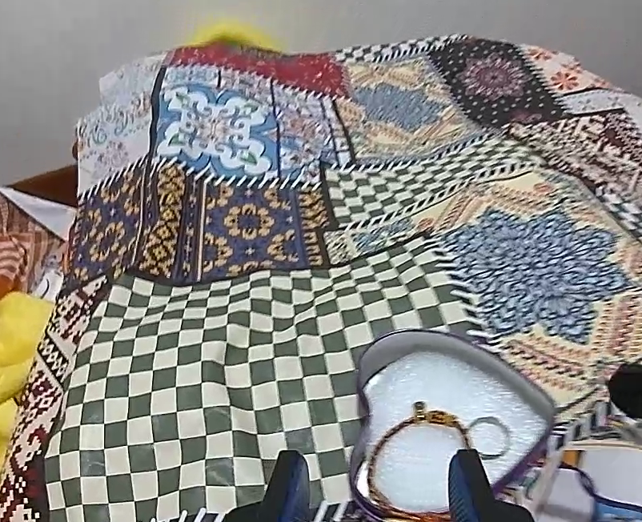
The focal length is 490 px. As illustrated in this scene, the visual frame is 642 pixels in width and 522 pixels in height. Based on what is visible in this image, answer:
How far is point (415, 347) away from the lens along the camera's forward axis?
253mm

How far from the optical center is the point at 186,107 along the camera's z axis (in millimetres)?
484

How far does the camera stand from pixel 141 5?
112.9cm

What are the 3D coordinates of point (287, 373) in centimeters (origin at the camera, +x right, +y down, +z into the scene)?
(-1.9, 6.3, 27.3)

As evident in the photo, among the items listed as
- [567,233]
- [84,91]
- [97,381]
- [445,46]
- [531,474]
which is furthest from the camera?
[84,91]

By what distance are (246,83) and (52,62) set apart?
97.0 centimetres

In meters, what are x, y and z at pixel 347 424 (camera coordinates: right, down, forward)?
(0.013, 0.087, 0.251)

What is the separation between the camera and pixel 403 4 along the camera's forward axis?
125.2 cm

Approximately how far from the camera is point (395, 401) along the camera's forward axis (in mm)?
235

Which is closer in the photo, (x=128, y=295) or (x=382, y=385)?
(x=382, y=385)

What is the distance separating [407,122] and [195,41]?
0.878 metres

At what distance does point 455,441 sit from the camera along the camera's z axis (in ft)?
0.685

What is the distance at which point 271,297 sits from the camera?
0.333 m

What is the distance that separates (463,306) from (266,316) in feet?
0.415

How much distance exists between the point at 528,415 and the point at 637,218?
0.278 m

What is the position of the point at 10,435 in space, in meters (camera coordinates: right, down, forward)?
(-0.223, 0.110, 0.281)

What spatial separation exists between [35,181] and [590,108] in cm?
87.9

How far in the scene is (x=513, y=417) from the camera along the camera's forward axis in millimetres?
212

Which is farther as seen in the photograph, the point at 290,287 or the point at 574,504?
the point at 290,287

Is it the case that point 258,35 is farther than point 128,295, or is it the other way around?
point 258,35

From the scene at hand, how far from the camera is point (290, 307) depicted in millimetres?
332

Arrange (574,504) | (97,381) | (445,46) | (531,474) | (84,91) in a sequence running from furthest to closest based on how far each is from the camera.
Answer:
1. (84,91)
2. (445,46)
3. (97,381)
4. (531,474)
5. (574,504)

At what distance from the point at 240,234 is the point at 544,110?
0.459 m
